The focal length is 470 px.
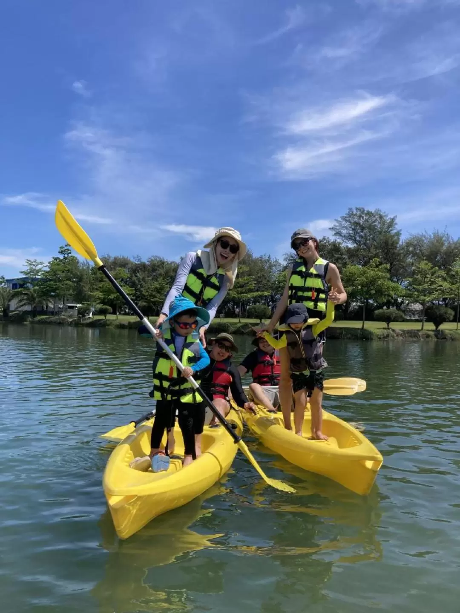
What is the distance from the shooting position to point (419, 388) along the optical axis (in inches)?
420

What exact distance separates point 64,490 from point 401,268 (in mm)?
47741

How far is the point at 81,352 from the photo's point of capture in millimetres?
18031

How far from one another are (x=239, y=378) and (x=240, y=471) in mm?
1451

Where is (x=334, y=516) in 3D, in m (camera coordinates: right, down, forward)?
(0.87, 1.73, 3.84)

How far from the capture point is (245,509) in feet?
13.0

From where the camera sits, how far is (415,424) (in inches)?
282

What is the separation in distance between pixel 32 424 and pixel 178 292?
3623 millimetres

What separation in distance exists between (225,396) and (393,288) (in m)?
29.4

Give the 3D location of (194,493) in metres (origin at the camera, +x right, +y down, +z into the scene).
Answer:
(-0.29, 1.51, 3.76)

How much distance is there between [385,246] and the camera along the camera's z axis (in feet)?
155

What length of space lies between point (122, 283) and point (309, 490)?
5475 centimetres

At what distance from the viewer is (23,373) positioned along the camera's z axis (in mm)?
11961

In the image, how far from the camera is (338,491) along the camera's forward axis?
14.3 feet

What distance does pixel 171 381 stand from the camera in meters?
4.23

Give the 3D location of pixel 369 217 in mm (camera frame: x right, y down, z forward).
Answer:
(15062, -9635, 50219)

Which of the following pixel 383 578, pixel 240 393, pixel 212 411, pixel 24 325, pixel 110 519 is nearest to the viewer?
pixel 383 578

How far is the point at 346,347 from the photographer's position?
23.7 metres

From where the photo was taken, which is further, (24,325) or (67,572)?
(24,325)

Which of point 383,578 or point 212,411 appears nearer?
point 383,578

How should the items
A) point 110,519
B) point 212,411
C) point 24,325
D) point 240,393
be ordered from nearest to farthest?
point 110,519 < point 212,411 < point 240,393 < point 24,325

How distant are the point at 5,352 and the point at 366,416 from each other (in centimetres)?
1419

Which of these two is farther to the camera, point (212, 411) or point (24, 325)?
point (24, 325)
